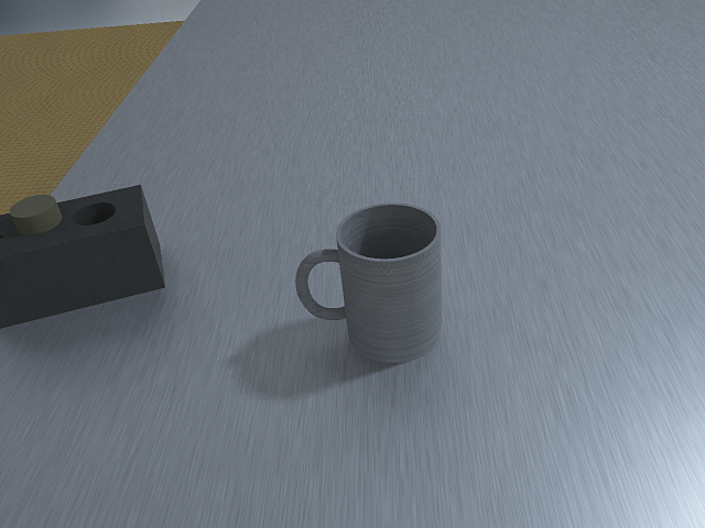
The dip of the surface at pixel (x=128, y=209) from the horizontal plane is 0°.
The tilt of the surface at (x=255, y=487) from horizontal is 0°.
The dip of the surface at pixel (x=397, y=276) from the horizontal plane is 90°.
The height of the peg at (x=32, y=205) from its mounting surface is 18 millimetres.
